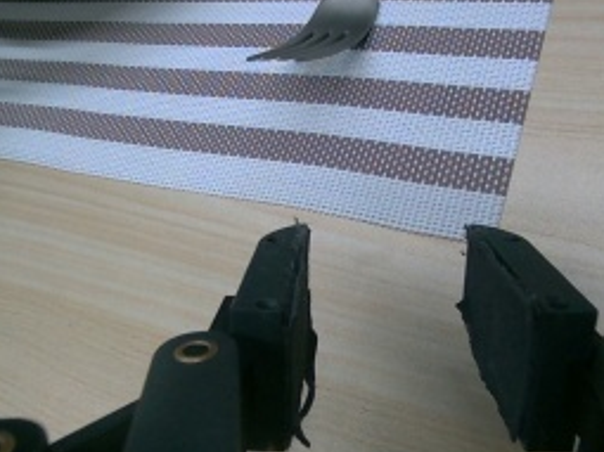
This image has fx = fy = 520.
Of the two, pixel (595,192) and pixel (226,287), the one nearest the camera is pixel (595,192).
Comparing how far pixel (493,93) and pixel (292,370) are from the camera, the nearer is pixel (292,370).
The distance between the lens and pixel (380,143) is 6 in.
From where the picture was taken, pixel (500,72) is about 6 in away.
